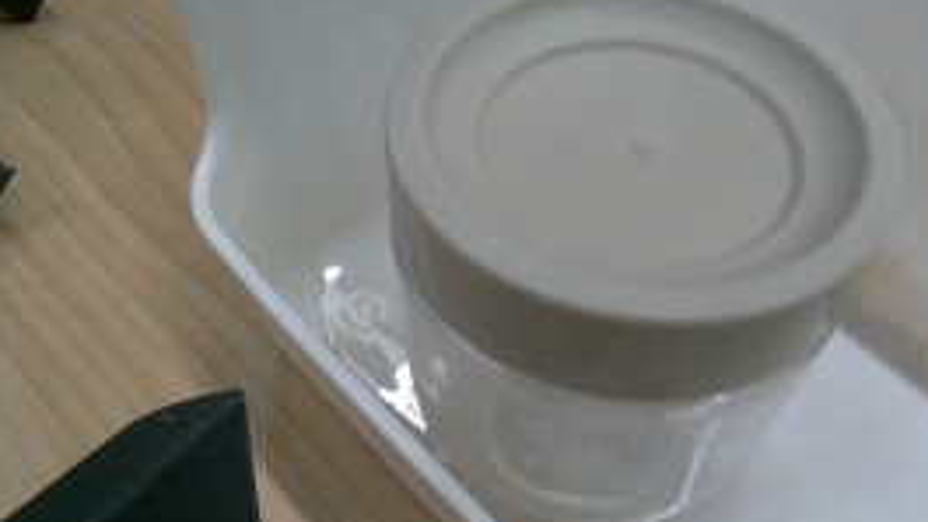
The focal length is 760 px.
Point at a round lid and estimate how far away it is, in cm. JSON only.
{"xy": [639, 138], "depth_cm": 12.2}
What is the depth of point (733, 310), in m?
0.10
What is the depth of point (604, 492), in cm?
16.3
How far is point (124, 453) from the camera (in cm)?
7.5
